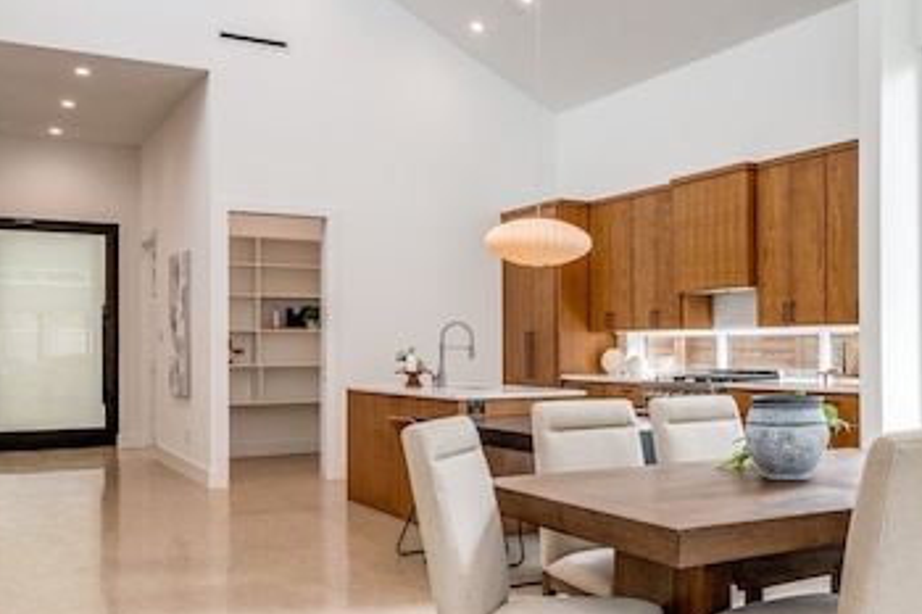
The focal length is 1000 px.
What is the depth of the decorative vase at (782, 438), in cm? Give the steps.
Opposite edges: (787, 395), (787, 480)
True size ~ 25.5 cm
Apparent size = 480 - 395 = 85 px
Depth = focal length * true size / apparent size = 1000 * 25.5 / 85 = 300.0 cm
